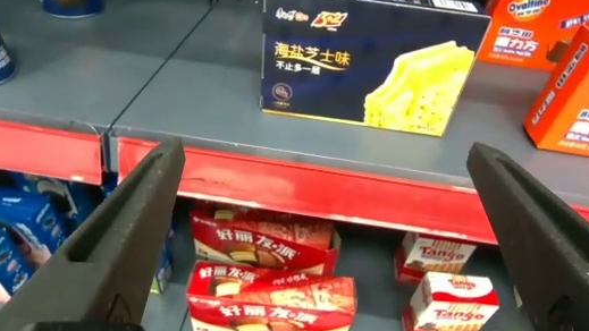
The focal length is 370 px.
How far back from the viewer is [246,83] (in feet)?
1.23

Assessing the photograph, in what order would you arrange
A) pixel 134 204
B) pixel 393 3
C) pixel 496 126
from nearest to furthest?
pixel 134 204 < pixel 393 3 < pixel 496 126

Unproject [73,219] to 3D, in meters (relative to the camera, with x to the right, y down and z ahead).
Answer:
(-0.386, 0.094, 0.658)

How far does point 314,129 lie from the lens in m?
0.33

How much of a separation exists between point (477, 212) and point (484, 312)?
1.112 feet

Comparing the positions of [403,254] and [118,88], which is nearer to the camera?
[118,88]

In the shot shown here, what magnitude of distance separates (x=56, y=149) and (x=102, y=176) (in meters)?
0.04

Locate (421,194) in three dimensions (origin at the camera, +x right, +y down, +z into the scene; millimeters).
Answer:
(103, 23, 298)

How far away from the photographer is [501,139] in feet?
1.14

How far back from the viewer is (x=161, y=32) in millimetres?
439

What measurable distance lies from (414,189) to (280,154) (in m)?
0.11

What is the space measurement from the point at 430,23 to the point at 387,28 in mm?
33

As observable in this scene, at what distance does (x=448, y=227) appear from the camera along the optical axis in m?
0.30

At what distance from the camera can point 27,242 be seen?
0.60 meters

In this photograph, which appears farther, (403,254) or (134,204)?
(403,254)

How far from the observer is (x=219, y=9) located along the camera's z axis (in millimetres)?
502

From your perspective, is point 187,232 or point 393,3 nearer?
point 393,3

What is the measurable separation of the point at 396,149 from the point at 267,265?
1.329 feet

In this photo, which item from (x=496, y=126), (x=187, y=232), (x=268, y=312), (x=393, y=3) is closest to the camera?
(x=393, y=3)

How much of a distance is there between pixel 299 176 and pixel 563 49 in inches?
16.10

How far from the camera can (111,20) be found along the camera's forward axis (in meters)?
0.45

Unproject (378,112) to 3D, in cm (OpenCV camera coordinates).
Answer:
(7.7, -4.8, 33.7)

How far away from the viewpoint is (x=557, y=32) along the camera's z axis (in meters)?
0.45
